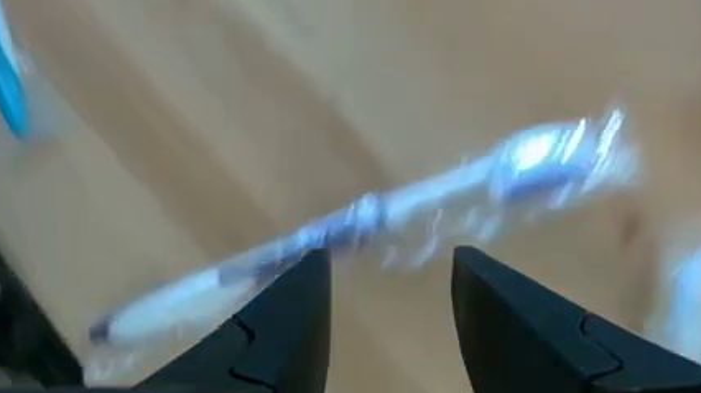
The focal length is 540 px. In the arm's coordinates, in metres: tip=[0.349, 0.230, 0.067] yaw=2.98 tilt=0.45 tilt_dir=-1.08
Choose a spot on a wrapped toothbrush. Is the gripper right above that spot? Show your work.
Wrapped toothbrush: pixel (371, 214)
Going straight down, the gripper lands at: (444, 236)
Offset right in the picture ~ -0.024 m
Offset up in the picture ~ 0.007 m
Picture right, in the arm's axes = (cos(yaw), sin(yaw)) = (cos(2.98), sin(2.98)) = (-0.987, 0.161)
Picture up, in the arm's axes = (-sin(yaw), cos(yaw)) = (-0.161, -0.987)
Move = offset right * picture right + offset up * picture up = -0.024 * (-0.987, 0.161) + 0.007 * (-0.161, -0.987) = (0.023, -0.011) m
New position = tip + move = (0.349, 0.230) + (0.023, -0.011) = (0.372, 0.219) m
Distance to move = sqrt(0.023**2 + (-0.011)**2) = 0.025 m
Lined up (within 0.02 m)? 0.025 >= 0.02, so no
